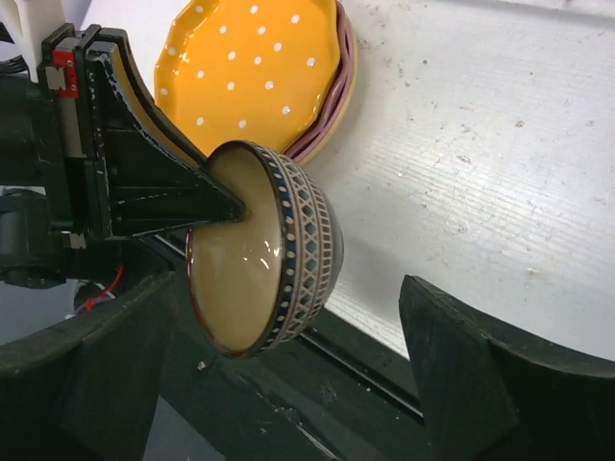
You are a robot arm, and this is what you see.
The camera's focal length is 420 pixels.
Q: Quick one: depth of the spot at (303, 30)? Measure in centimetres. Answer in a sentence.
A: Measured from the camera, the spot at (303, 30) is 35.0 centimetres away.
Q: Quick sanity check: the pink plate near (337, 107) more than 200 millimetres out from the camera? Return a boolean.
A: true
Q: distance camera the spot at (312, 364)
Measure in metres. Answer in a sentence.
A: From the viewpoint of this photo, the spot at (312, 364) is 0.355 metres away.
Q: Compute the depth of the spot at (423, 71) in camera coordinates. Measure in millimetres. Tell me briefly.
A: The spot at (423, 71) is at a depth of 347 millimetres.
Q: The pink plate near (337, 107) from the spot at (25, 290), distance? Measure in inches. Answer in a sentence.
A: A straight line from the pink plate near (337, 107) to the spot at (25, 290) would be 20.2 inches long.
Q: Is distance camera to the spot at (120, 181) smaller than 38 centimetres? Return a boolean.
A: true
